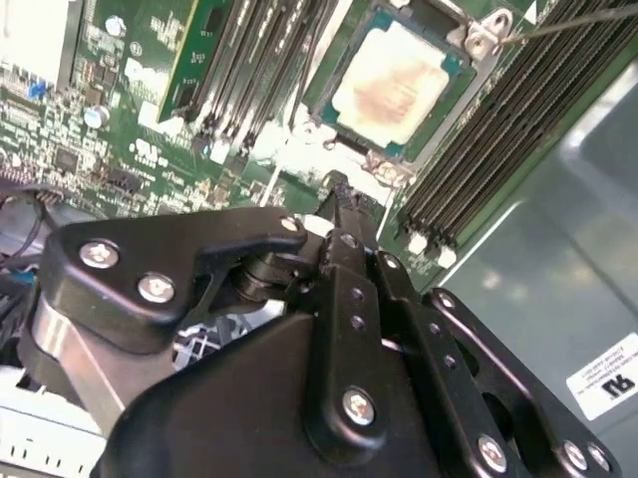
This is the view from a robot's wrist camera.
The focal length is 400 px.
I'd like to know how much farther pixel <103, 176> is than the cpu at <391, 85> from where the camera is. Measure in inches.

1.5

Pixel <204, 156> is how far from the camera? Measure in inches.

8.2

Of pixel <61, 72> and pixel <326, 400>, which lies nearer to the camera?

pixel <326, 400>

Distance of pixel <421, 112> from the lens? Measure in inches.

7.3

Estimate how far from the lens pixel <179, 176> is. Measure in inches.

8.5

